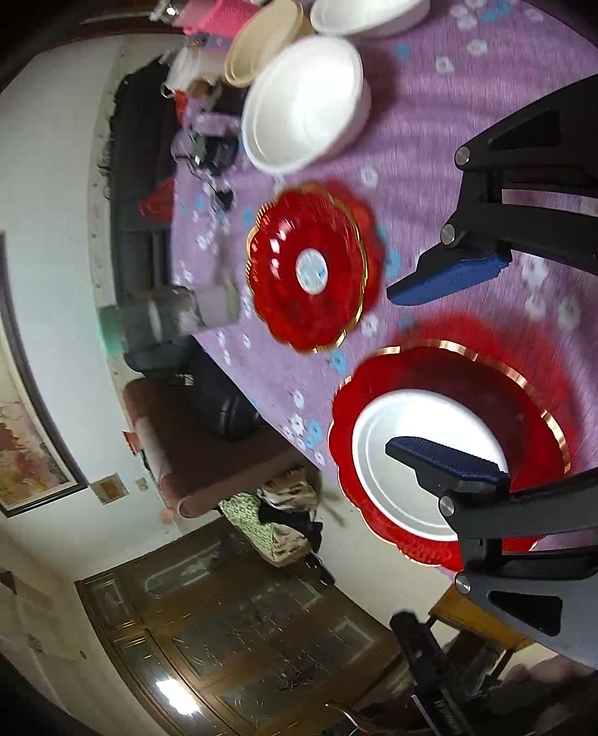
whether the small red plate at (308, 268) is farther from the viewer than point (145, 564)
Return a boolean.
False

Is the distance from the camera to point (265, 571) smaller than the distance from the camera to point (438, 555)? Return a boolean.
False

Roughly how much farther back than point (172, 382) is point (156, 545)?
0.80m farther.

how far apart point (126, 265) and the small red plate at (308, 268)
Roughly 1.33m.

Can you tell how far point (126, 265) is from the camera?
It's about 1.10m away.

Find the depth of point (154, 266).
Maybe 1.17m.

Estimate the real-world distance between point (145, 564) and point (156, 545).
About 0.29m.

